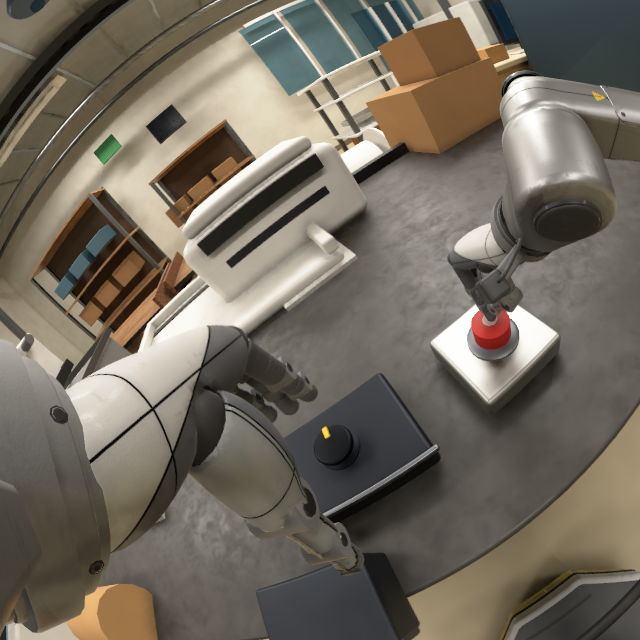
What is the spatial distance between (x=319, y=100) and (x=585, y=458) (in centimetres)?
685.1

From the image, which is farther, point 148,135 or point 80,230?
point 148,135

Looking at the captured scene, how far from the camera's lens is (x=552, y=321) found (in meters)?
0.373

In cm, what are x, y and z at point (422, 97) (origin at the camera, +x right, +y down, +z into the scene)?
(37.7, -81.9, 84.4)

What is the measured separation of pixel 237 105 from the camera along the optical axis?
4735 millimetres

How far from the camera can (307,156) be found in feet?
2.659

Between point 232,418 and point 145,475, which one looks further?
point 232,418

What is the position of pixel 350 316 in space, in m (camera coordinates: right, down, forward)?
(0.067, -0.008, 0.657)

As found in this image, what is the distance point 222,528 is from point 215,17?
24.137 feet

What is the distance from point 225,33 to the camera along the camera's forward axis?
3.777 metres

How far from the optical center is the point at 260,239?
0.887 meters

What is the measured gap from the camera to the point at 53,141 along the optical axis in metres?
3.050

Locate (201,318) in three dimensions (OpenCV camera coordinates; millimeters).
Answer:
(-431, -5, 1031)

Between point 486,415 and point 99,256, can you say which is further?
point 99,256

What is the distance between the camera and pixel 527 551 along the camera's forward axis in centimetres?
64.1

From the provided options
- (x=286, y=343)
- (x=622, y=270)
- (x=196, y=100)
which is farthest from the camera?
(x=196, y=100)

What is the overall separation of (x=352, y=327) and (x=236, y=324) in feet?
1.218

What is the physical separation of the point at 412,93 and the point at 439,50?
0.273 meters

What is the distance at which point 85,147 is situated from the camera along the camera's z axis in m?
4.038

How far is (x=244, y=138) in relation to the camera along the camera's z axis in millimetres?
5147

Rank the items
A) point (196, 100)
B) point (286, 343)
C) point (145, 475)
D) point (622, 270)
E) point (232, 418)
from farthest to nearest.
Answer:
point (196, 100)
point (286, 343)
point (622, 270)
point (232, 418)
point (145, 475)

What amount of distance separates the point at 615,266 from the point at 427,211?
52.4 centimetres

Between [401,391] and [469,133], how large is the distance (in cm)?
112.7
